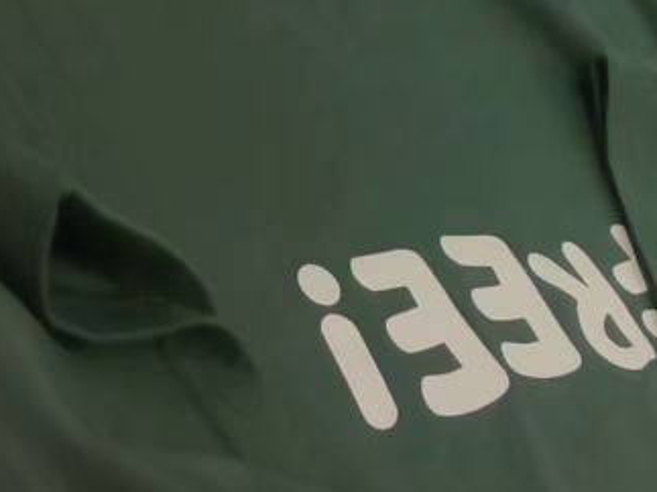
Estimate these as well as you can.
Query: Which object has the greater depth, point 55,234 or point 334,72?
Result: point 334,72
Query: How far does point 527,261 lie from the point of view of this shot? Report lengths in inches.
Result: 15.6
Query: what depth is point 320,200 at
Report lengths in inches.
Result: 14.0
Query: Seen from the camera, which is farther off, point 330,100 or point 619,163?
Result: point 619,163
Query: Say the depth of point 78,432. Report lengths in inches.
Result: 9.4
